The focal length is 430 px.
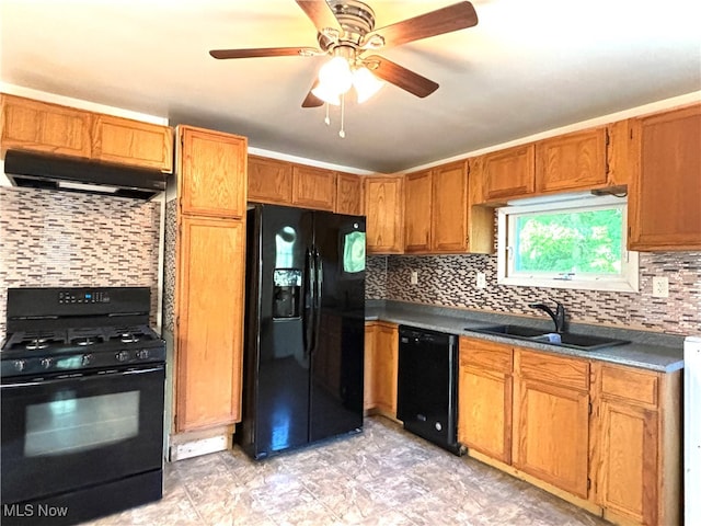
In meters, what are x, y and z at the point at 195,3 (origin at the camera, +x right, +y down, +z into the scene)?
(-0.61, -1.02, 1.70)

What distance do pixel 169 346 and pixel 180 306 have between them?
0.32 metres

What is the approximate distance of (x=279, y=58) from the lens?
2139 millimetres

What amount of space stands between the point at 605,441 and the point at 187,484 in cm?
227

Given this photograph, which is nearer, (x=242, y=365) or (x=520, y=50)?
(x=520, y=50)

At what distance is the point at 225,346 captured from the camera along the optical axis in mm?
2859

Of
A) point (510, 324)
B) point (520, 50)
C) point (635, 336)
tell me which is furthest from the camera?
point (510, 324)

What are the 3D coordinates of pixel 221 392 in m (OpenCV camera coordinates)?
(-0.85, 0.86, 2.85)

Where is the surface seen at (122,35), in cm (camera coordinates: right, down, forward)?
(-103, -102, 194)

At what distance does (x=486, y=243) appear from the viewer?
344 centimetres

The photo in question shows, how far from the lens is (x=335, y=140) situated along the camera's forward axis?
3.46 m

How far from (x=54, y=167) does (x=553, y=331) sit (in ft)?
10.4

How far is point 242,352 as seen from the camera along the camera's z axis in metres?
2.94

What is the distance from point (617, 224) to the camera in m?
2.77

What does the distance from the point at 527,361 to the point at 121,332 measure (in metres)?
2.39

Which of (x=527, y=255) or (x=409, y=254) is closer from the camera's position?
(x=527, y=255)

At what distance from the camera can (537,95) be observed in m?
2.49

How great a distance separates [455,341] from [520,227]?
110 cm

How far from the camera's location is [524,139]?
10.8 feet

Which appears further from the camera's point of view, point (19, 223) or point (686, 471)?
point (19, 223)

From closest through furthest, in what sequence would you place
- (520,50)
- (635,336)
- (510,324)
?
(520,50) < (635,336) < (510,324)

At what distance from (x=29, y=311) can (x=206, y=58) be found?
1.81m

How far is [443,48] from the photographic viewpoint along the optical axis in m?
1.99
